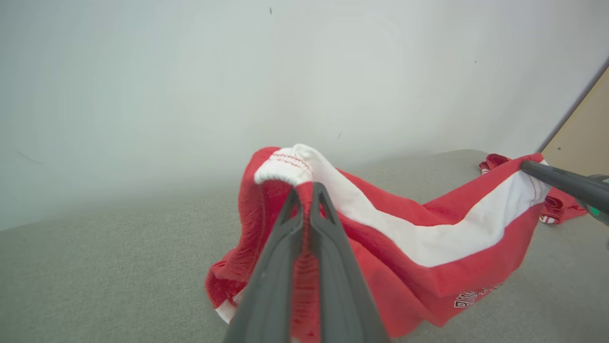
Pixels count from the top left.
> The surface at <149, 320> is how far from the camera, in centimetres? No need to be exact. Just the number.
20
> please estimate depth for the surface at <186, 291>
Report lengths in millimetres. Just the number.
225
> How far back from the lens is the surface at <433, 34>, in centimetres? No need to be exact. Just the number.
51
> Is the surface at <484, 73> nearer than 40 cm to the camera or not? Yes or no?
no
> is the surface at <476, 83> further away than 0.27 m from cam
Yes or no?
yes
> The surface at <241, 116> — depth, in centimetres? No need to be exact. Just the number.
44
